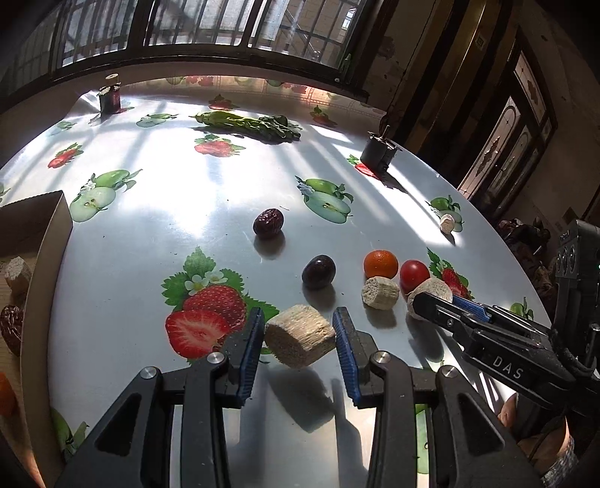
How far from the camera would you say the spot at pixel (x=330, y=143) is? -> Close to 430 mm.
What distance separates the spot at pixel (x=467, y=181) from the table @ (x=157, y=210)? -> It's about 2989 mm.
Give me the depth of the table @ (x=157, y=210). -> 179 mm, roughly.
